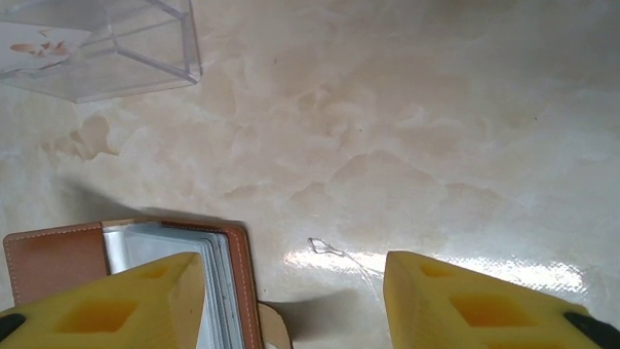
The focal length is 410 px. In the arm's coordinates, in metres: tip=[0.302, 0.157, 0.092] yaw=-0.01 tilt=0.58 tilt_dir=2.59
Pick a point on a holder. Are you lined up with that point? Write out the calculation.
Holder: pixel (56, 258)
Where the gripper would land: (393, 175)
Offset right in the image ≈ -0.188 m
Offset up in the image ≈ -0.069 m
Image right, in the arm's axes = (cos(yaw), sin(yaw)) = (cos(-0.01), sin(-0.01)) = (1.000, -0.010)
Image up, in the arm's axes = (-sin(yaw), cos(yaw)) = (0.010, 1.000)
Move = offset right * image right + offset up * image up = -0.188 * (1.000, -0.010) + (-0.069) * (0.010, 1.000) = (-0.189, -0.067) m
New position = tip + move = (0.302, 0.157) + (-0.189, -0.067) = (0.113, 0.090) m
Length of the move = sqrt((-0.189)^2 + (-0.067)^2) = 0.201 m
Lined up (within 0.02 m)? 0.201 >= 0.02, so no
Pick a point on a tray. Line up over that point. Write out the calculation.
Tray: pixel (163, 22)
Where the gripper would land: (393, 175)
Offset right in the image ≈ -0.121 m
Offset up in the image ≈ 0.066 m
Image right, in the arm's axes = (cos(yaw), sin(yaw)) = (cos(-0.01), sin(-0.01)) = (1.000, -0.010)
Image up, in the arm's axes = (-sin(yaw), cos(yaw)) = (0.010, 1.000)
Move = offset right * image right + offset up * image up = -0.121 * (1.000, -0.010) + 0.066 * (0.010, 1.000) = (-0.120, 0.067) m
New position = tip + move = (0.302, 0.157) + (-0.120, 0.067) = (0.182, 0.224) m
Length of the move = sqrt((-0.120)^2 + 0.067^2) = 0.137 m
Lined up to begin with (within 0.02 m)? 0.137 >= 0.02, so no
